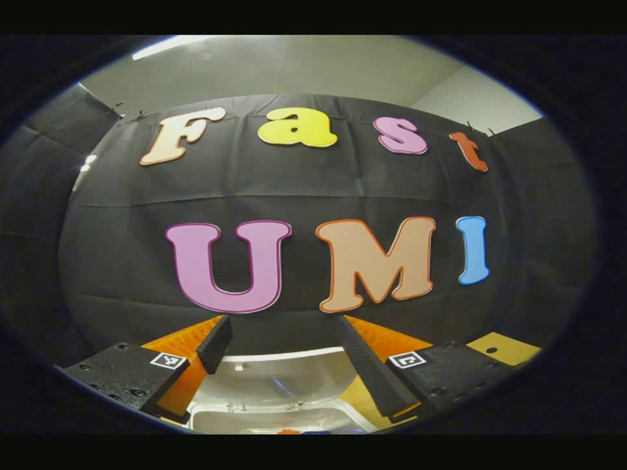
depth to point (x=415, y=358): 69 millimetres.
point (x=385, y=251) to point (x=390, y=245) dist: 23 millimetres.
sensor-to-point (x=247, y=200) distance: 480 millimetres.
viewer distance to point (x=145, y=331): 386 millimetres.
